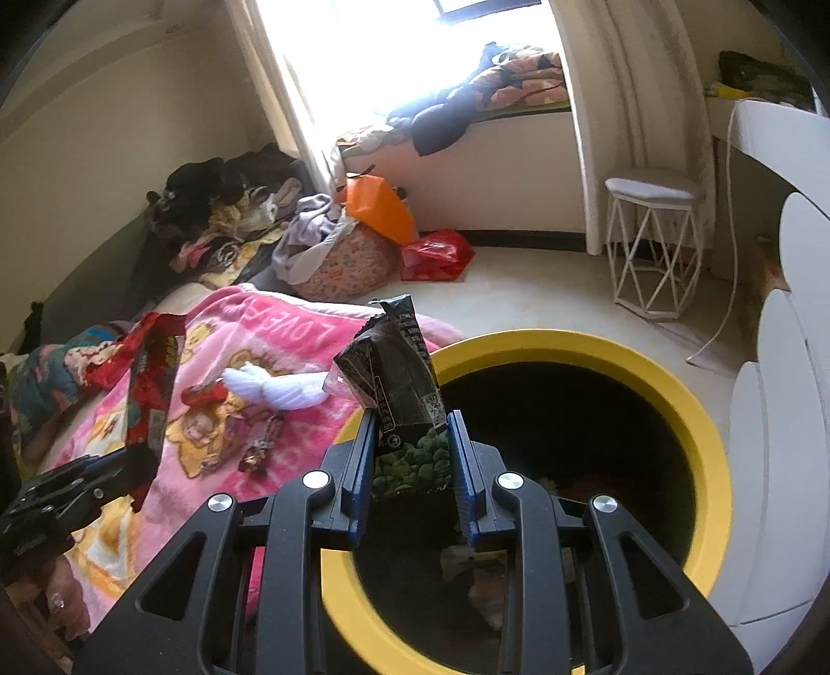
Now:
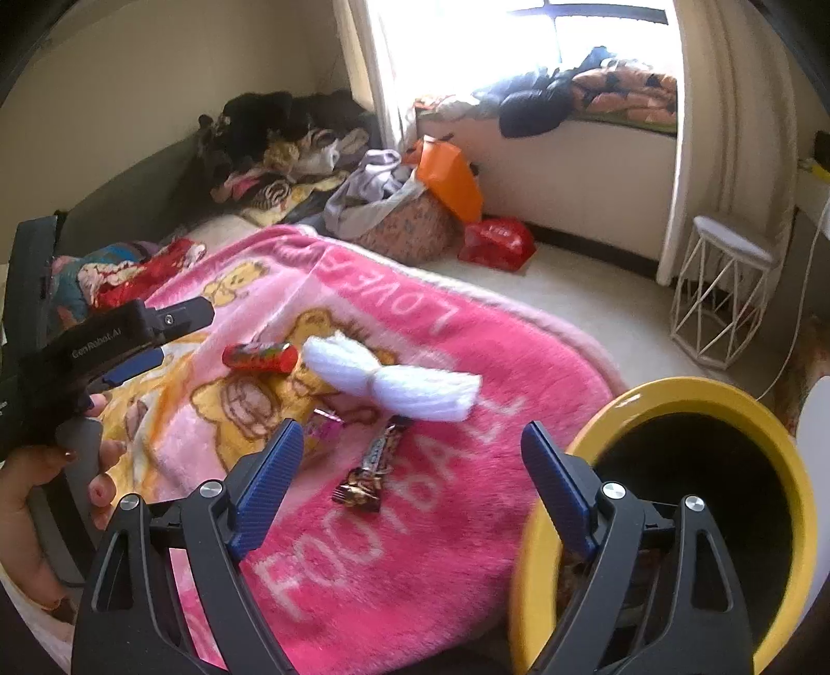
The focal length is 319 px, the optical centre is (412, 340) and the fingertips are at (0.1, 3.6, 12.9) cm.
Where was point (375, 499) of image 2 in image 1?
[263, 466]
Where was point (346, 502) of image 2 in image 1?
[246, 471]
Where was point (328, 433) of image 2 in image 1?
[238, 430]
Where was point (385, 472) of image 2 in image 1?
[268, 447]
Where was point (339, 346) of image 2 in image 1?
[246, 371]
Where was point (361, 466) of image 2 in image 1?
[254, 445]
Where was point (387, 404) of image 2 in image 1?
[272, 403]
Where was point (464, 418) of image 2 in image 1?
[319, 403]
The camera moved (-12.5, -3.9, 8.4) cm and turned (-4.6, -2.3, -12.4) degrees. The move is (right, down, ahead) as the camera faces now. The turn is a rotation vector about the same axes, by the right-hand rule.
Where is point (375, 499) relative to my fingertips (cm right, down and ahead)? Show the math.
Match in image 1: (263, 466)
Lens distortion: too large to triangulate
Estimated depth: about 18.6 cm
Right of the camera: about -2.4 cm
Down from the camera: about 10.2 cm
Offset = (right, down, depth) - fingertips = (-2.4, 10.2, 18.6) - (0.1, 3.6, 12.9) = (-2.5, 6.6, 5.7) cm
Would the fingertips close on that exact spot? no
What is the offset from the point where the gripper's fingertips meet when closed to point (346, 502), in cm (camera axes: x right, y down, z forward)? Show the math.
Match in image 1: (246, 471)
Lens distortion: too large to triangulate
Estimated depth: about 18.7 cm
Right of the camera: about -4.4 cm
Down from the camera: about 10.6 cm
Offset = (right, down, depth) - fingertips = (-4.4, 10.6, 18.7) - (0.1, 3.6, 12.9) = (-4.5, 7.0, 5.8) cm
Would the fingertips close on that exact spot? no
